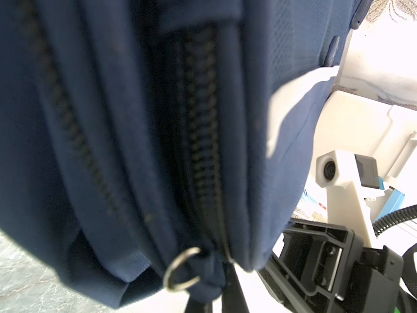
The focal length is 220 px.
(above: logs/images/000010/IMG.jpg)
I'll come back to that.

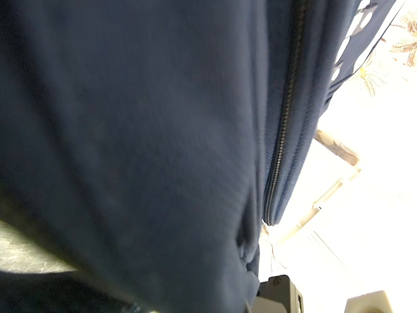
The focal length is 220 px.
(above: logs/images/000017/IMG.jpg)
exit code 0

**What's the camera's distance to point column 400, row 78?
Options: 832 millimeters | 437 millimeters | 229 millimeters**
437 millimeters

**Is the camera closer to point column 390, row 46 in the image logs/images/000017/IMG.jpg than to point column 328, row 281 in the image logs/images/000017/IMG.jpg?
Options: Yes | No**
Yes

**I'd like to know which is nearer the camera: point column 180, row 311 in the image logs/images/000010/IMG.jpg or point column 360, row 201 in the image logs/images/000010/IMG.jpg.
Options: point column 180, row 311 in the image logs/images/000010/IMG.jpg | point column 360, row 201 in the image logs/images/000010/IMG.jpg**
point column 360, row 201 in the image logs/images/000010/IMG.jpg

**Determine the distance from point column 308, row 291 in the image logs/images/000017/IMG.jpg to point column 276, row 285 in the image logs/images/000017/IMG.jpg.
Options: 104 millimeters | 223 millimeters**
104 millimeters

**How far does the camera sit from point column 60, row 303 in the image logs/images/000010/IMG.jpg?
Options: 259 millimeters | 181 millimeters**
181 millimeters

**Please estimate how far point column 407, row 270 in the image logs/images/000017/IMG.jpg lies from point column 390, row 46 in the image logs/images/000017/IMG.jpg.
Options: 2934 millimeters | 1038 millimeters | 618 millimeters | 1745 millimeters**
618 millimeters

